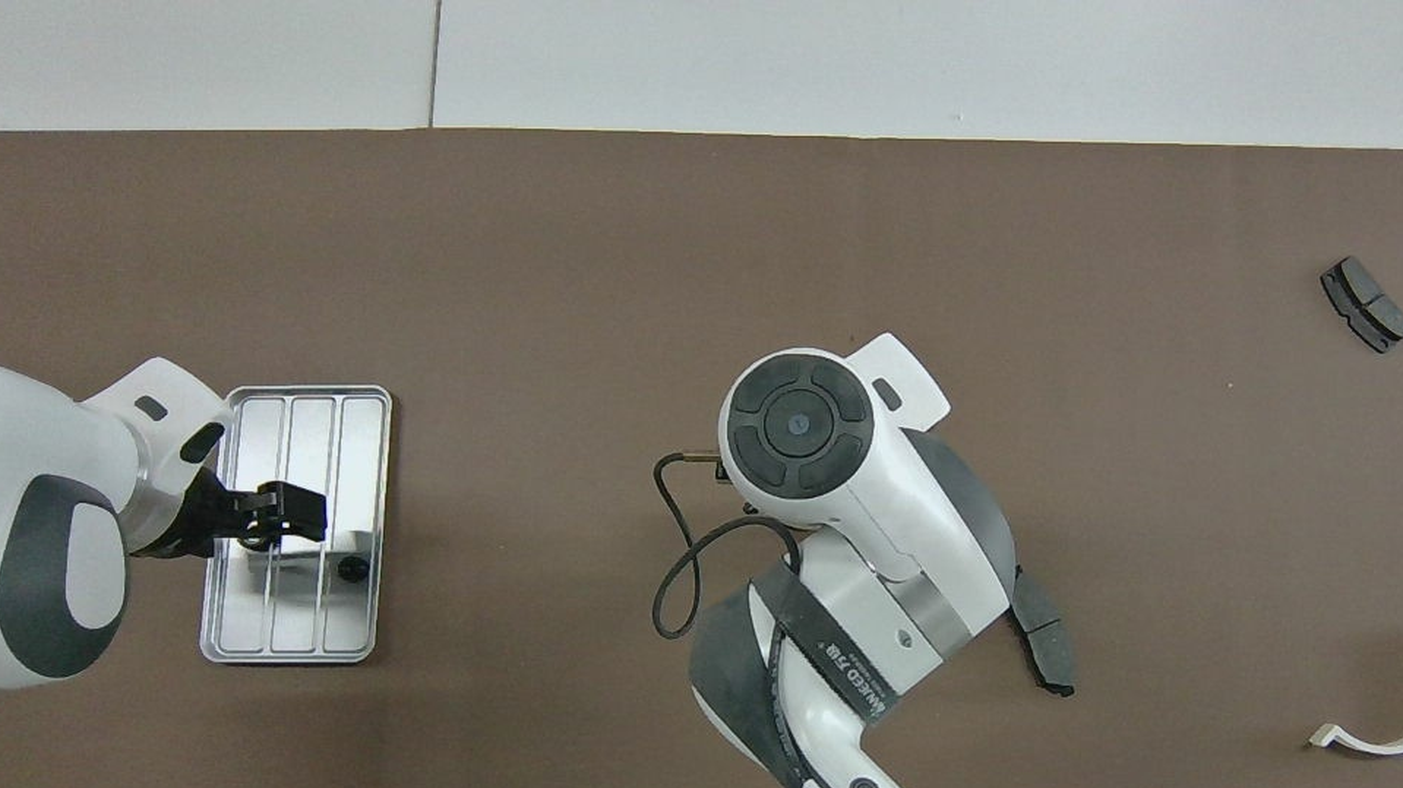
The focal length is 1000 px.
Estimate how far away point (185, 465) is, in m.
0.66
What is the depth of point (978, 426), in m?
0.89
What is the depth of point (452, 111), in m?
0.93
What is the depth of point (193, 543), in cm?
70.4
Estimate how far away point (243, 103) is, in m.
0.94
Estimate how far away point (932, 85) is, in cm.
94.1
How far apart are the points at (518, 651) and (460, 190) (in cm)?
42.8
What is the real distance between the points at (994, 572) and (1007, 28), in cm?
67.3
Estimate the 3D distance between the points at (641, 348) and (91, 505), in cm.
43.7
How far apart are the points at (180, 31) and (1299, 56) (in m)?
1.06
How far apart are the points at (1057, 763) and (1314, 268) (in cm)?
50.8
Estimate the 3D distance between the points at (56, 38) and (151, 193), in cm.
18.6
